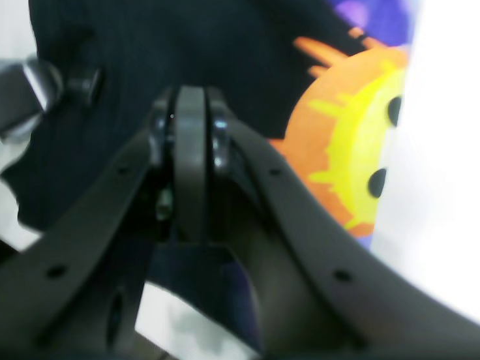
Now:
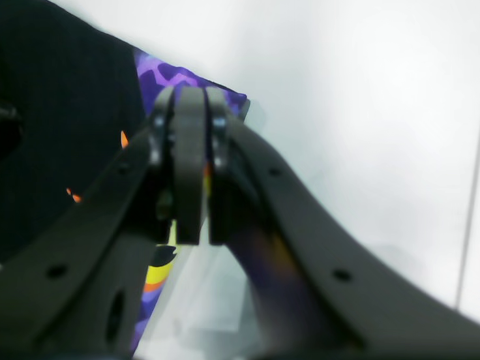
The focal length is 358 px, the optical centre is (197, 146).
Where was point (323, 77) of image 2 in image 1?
[420, 90]
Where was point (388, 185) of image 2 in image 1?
[477, 218]
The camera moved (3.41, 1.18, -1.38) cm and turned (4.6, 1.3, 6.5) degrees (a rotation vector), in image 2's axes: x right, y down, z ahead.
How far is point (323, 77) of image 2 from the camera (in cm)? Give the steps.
In image 1: (420, 90)
Lens distortion: small
With the camera's turn undone = (420, 90) rotated by (-4.6, -1.3, -6.5) degrees = (400, 96)
Shift in x = 400 - 323 = 77 px
Pixels from centre = 400 - 197 = 203 px
Depth = (focal length * move right - pixels from centre * move ahead) / shift = (358 * 3.41 - 203 * (-1.38)) / 77 = (1220.78 - (-280.14)) / 77 = 1500.92 / 77 = 19.5 cm
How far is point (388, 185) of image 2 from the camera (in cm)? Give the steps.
In image 1: (477, 218)
Lens distortion: small
With the camera's turn undone = (477, 218) rotated by (-4.6, -1.3, -6.5) degrees = (476, 215)
Shift in x = 476 - 388 = 88 px
Pixels from centre = 476 - 197 = 279 px
Depth = (focal length * move right - pixels from centre * move ahead) / shift = (358 * 3.41 - 279 * (-1.38)) / 88 = (1220.78 - (-385.02)) / 88 = 1605.8 / 88 = 18.2 cm
